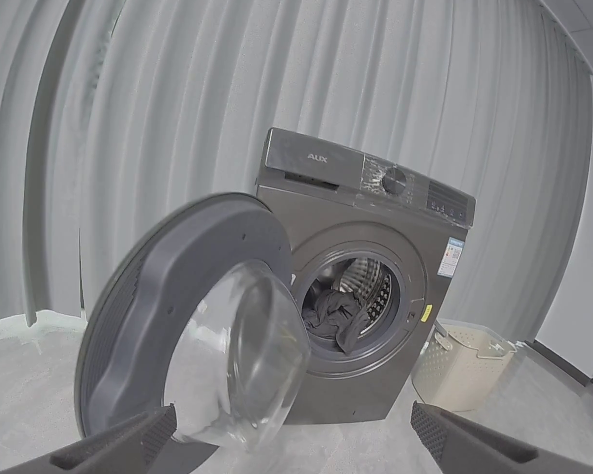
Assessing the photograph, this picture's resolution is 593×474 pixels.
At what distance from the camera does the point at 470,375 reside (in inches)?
32.17

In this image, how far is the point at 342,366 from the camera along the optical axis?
0.664 meters

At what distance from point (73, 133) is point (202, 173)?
0.568 metres

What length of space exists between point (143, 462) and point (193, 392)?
0.193 metres

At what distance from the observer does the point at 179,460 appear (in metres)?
0.239

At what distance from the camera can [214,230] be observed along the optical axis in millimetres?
248

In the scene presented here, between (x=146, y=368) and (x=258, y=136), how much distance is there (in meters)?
0.944

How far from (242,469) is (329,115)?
1.310 m

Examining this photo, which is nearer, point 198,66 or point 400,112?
point 198,66

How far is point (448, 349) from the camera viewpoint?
2.836 feet

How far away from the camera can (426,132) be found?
1114 millimetres

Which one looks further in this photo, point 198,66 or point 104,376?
point 198,66

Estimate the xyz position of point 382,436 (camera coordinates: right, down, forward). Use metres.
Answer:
(0.320, 0.698, 0.694)

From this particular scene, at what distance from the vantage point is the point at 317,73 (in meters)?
0.955

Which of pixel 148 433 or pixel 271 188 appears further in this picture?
pixel 271 188

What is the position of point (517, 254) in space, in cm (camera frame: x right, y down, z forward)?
(151.2, 6.1, 139.2)

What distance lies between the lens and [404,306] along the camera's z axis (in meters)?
0.659
